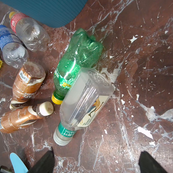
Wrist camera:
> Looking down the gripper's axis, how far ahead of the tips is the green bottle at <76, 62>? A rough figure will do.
14 cm
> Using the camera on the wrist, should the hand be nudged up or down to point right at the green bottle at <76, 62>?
up
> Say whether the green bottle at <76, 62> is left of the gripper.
yes
